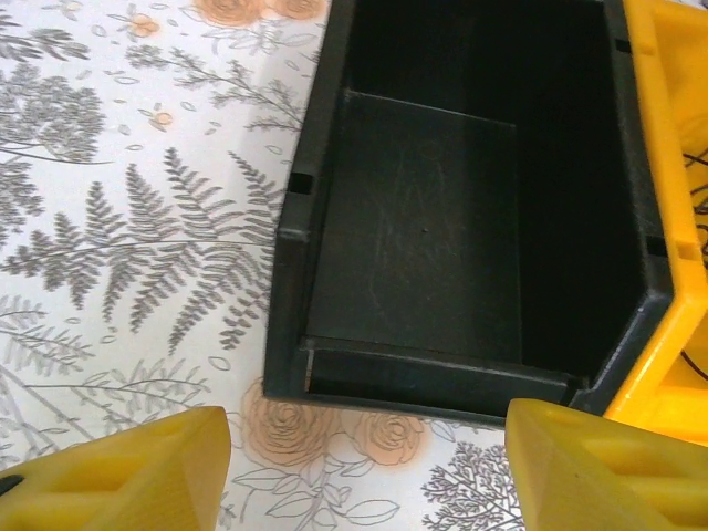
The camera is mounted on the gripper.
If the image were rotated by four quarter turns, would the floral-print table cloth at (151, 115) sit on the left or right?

Left

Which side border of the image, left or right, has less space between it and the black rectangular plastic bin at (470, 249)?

Right

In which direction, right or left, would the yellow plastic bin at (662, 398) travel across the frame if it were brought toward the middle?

Left

